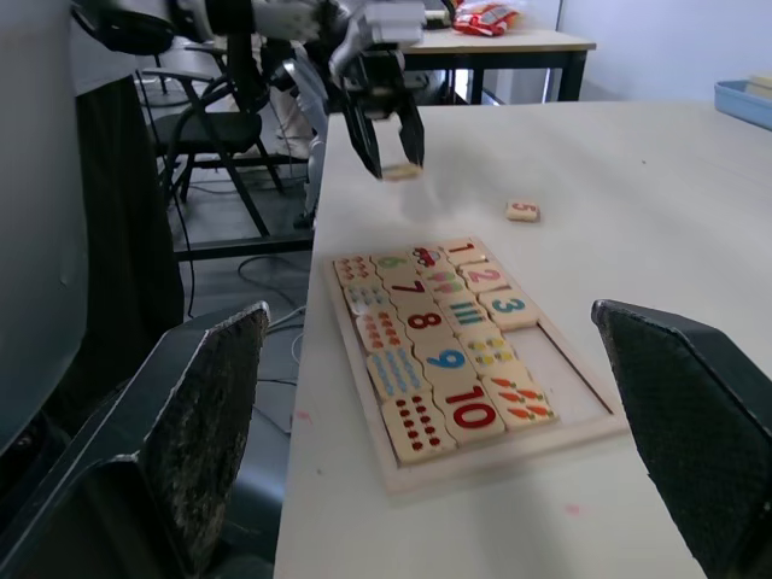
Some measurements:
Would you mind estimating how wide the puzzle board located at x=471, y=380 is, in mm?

126 mm

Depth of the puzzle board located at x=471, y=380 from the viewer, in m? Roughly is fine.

0.25 m

